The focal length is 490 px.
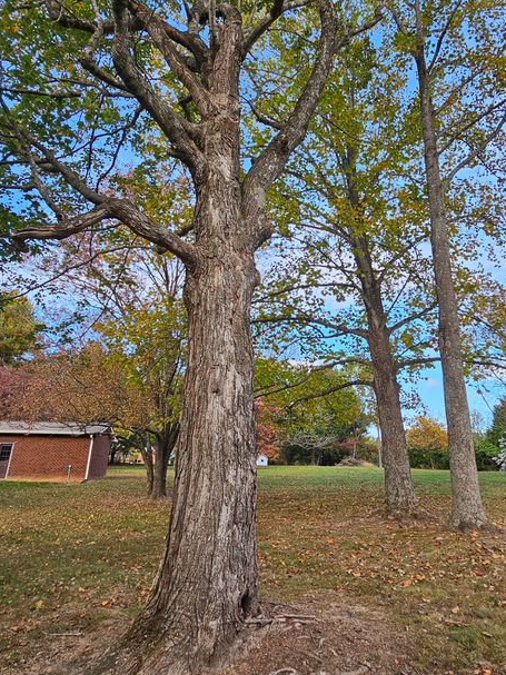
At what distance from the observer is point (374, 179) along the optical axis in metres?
10.2

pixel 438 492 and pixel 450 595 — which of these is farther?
pixel 438 492

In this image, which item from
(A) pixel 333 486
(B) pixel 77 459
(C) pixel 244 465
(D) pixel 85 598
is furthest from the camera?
(B) pixel 77 459

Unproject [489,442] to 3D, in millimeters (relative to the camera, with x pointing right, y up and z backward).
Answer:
(13073, -5571, -27258)

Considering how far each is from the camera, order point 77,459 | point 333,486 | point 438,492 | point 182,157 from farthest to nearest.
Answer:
point 77,459 → point 333,486 → point 438,492 → point 182,157

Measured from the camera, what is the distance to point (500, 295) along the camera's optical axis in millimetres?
9875

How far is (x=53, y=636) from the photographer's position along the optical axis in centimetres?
483

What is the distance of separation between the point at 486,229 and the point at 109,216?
869 centimetres

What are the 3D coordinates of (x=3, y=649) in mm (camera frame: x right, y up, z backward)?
(-2084, -2588, -4645)

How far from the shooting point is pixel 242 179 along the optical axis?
5.05 metres

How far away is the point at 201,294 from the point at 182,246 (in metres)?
0.43

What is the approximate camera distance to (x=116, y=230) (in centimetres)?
691

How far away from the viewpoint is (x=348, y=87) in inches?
420

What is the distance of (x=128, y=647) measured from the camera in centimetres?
376

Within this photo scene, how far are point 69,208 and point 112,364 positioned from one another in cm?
663

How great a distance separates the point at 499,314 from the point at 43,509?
13.5 metres

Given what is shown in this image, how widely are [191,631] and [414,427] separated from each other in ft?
133

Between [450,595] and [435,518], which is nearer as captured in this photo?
[450,595]

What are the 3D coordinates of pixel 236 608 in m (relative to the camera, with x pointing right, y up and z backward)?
(-0.10, -1.89, -3.77)

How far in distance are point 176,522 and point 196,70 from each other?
4.86 m

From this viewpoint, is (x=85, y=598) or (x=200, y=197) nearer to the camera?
(x=200, y=197)

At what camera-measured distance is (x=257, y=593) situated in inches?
157

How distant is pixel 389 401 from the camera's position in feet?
34.0
